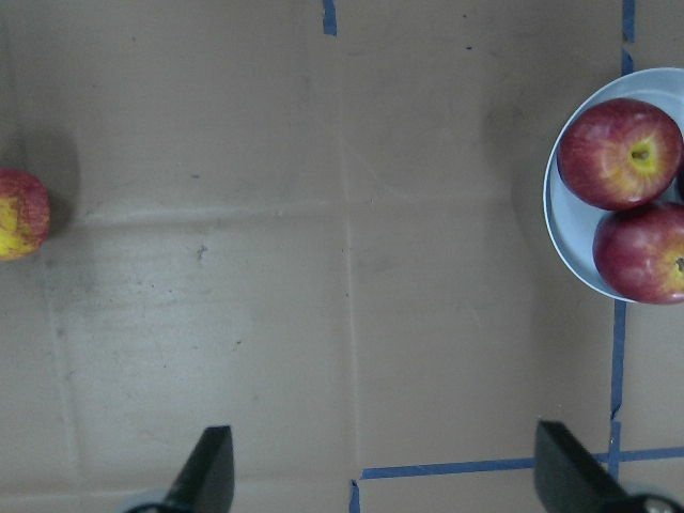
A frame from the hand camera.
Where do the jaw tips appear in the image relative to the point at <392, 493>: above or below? above
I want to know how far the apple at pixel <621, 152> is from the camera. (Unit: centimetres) 33.5 centimeters
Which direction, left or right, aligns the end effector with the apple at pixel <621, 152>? right
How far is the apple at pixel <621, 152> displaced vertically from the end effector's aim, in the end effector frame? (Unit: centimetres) up by 11.1 centimeters
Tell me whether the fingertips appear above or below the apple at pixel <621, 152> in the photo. below
